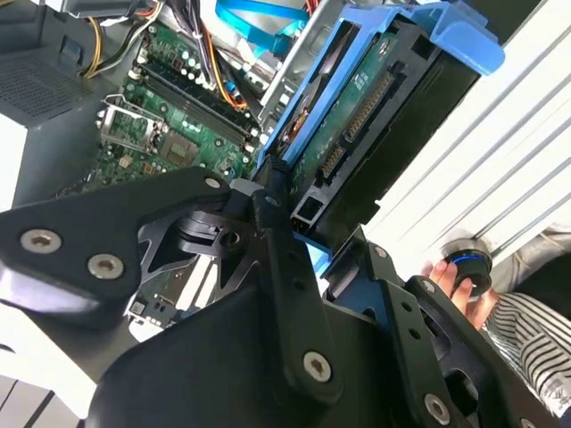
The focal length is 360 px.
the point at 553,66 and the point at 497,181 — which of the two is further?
the point at 497,181

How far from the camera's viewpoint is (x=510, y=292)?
0.745 metres

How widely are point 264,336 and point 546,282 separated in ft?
2.673

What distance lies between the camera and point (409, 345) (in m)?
0.079

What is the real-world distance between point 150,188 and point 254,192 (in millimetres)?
37

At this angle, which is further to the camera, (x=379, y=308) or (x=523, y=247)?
(x=523, y=247)

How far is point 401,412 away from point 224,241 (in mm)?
65

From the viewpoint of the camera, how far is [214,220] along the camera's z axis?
106 millimetres

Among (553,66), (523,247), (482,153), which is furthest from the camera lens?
(523,247)

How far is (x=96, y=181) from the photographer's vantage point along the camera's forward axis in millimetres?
478

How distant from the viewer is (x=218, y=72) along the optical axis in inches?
13.35

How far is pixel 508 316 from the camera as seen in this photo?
738mm

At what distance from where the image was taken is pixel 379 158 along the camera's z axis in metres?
0.119

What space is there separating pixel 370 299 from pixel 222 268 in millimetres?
45

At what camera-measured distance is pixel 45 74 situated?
0.359 m

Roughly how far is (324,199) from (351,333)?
5.5cm

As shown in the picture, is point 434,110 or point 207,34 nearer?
point 434,110

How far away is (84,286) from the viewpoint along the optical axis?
0.061 meters

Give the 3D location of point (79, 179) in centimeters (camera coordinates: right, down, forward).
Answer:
(-27.0, -4.3, 46.6)

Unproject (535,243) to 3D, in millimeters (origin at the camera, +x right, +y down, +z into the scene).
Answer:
(514, 65, 715)

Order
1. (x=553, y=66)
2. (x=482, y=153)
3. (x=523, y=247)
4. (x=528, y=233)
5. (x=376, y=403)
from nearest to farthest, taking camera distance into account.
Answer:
(x=376, y=403)
(x=553, y=66)
(x=482, y=153)
(x=528, y=233)
(x=523, y=247)

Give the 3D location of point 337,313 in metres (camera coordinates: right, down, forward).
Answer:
(0.013, 0.025, 0.088)

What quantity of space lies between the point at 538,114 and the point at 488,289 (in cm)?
22.5
